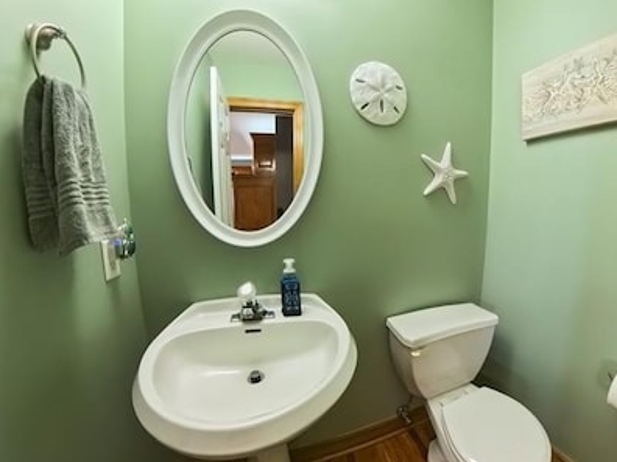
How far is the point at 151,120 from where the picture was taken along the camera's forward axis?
1.22 metres

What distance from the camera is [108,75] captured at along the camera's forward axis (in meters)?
1.12

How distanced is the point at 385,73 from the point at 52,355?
132 centimetres

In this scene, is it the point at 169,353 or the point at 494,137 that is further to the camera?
the point at 494,137

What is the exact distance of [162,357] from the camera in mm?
982

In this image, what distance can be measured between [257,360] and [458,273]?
38.2 inches

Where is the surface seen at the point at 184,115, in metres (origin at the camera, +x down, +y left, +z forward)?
(-0.39, 0.38, 1.22)

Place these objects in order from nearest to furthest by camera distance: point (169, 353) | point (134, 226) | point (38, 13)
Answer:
point (38, 13)
point (169, 353)
point (134, 226)

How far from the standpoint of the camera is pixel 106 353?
1.03 m

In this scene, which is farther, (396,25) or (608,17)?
(396,25)

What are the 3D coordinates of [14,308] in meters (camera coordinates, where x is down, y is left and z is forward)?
(0.15, 0.52, 0.73)

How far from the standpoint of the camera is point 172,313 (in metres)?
1.26

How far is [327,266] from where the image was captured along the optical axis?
4.19 feet

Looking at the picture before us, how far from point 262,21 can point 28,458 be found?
4.34 feet

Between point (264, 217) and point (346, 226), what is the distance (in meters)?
0.32

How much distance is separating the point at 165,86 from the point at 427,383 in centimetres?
144

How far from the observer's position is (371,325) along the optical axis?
52.3 inches

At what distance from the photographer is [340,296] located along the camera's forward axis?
130 cm

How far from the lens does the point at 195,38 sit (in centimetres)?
120

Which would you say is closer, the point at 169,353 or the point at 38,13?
the point at 38,13

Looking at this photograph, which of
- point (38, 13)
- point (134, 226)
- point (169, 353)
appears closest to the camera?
point (38, 13)

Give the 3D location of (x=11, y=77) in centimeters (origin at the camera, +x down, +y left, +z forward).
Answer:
(-29, 53, 77)

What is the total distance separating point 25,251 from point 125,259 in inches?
15.8
